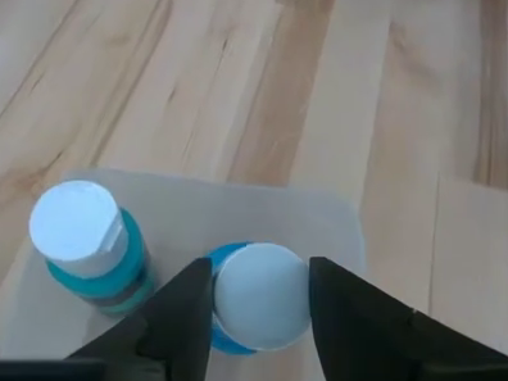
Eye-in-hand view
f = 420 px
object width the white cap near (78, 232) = 25 millimeters
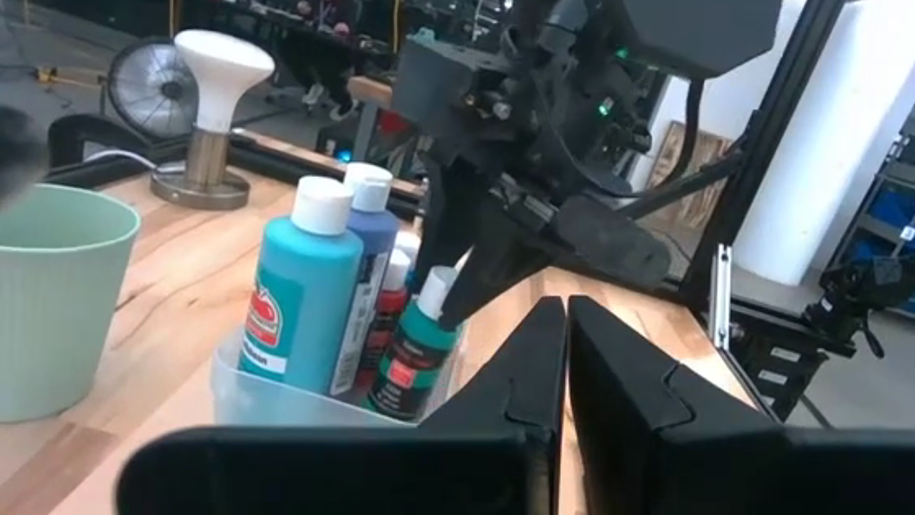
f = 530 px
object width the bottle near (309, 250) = 47 millimeters
